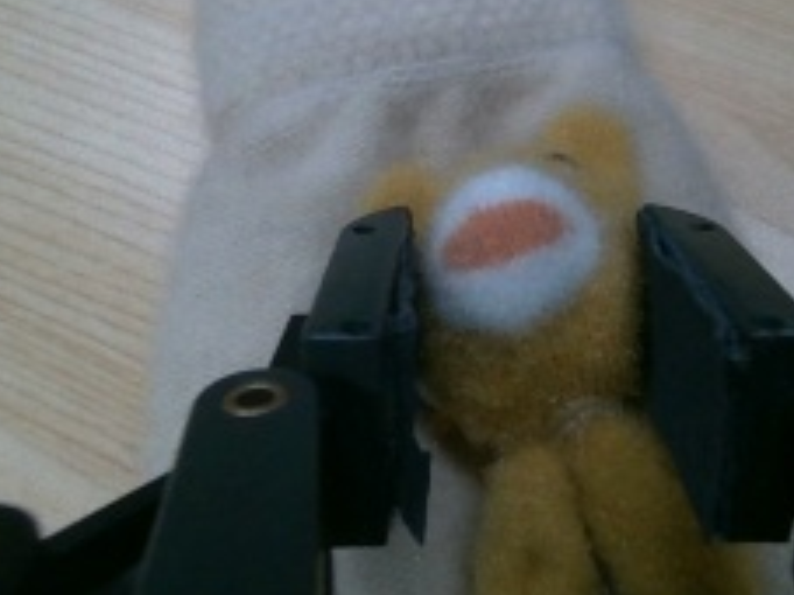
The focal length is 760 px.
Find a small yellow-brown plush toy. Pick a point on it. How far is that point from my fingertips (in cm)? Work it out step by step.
Where the fingertips would meet: at (520, 275), depth ≈ 11.2 cm
Small yellow-brown plush toy: at (529, 369), depth ≈ 8.9 cm
Ahead = object depth - fingertip depth = 8.9 - 11.2 = -2.3 cm
Right of the fingertips ≈ -0.1 cm
Down from the fingertips ≈ 0.9 cm
Straight-line distance = √(ahead² + right² + down²) = √((-2.3)² + (-0.1)² + 0.9²) = 2.5 cm
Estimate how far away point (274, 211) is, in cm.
11.2
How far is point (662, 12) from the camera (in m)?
0.150
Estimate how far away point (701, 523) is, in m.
0.076
